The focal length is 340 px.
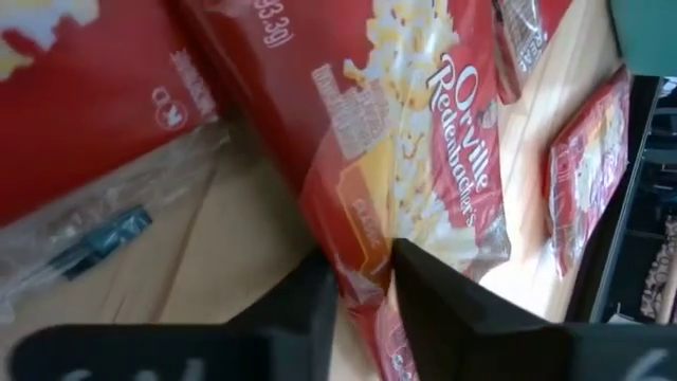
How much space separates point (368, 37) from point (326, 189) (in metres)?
0.04

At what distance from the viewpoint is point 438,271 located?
81mm

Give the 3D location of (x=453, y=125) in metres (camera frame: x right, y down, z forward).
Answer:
(0.039, -0.023, 0.115)

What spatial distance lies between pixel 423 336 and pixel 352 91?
6.0 cm

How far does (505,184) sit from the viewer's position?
191 millimetres

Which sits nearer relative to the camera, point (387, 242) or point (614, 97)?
point (387, 242)

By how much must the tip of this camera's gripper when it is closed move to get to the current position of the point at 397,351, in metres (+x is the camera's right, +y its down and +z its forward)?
(0.011, 0.038, 0.012)

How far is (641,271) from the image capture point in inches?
80.51

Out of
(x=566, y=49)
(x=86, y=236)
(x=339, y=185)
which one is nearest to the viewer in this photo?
(x=86, y=236)

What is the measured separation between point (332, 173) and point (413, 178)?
0.03 m

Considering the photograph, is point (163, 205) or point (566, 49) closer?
point (163, 205)

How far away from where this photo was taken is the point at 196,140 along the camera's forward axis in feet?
0.24

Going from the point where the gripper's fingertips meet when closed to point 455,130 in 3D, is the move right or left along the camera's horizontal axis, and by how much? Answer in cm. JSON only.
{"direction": "right", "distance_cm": 3.0}

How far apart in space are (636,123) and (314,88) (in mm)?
415

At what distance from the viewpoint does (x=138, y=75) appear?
0.195 ft

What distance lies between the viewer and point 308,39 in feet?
0.24

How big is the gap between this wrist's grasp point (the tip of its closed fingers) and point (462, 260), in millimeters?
51

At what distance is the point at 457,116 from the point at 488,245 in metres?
0.07

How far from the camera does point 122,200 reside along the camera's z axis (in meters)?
0.07

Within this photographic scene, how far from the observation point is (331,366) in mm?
120

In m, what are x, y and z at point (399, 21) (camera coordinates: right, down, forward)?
(0.017, -0.045, 0.090)

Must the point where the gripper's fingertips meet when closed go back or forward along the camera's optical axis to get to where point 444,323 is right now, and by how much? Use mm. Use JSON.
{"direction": "back", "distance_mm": 42}

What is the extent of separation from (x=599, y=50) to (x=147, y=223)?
33.3 cm

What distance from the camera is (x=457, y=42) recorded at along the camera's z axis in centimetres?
10.9

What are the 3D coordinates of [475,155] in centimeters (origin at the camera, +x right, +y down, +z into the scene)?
(5.2, -1.4, 12.9)

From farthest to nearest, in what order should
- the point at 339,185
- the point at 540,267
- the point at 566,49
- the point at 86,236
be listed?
1. the point at 540,267
2. the point at 566,49
3. the point at 339,185
4. the point at 86,236

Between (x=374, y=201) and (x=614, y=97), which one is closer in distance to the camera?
(x=374, y=201)
